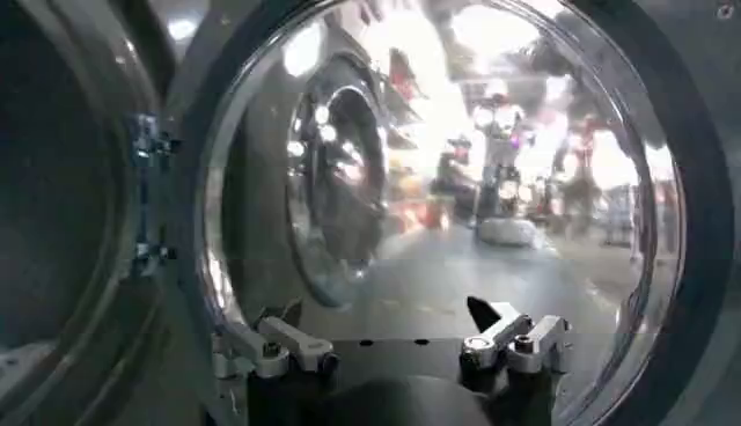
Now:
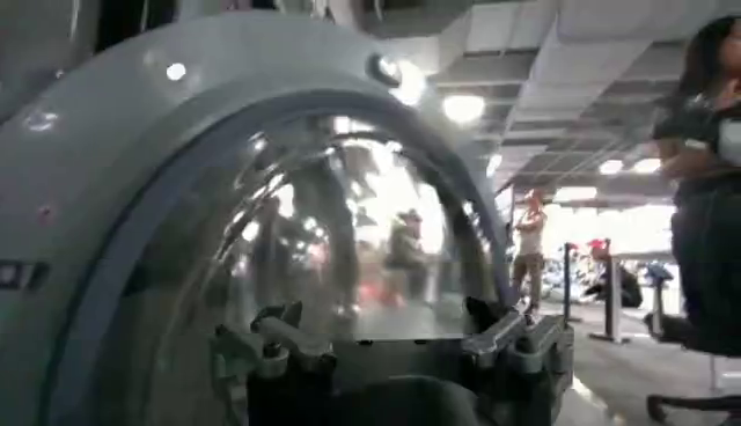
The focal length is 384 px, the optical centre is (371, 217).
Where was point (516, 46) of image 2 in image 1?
out of view
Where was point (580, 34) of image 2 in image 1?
out of view
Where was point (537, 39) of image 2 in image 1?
out of view
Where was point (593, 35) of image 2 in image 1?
out of view
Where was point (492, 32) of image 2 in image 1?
out of view
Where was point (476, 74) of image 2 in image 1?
out of view
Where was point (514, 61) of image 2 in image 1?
out of view
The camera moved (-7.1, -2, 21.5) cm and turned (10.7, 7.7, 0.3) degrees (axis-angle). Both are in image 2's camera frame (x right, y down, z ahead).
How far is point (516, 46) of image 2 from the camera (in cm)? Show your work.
Match in image 1: out of view, so can't triangulate
Depth by eye: about 573.3 cm
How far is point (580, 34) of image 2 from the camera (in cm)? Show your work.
Match in image 1: out of view, so can't triangulate
Depth by eye: about 450.7 cm
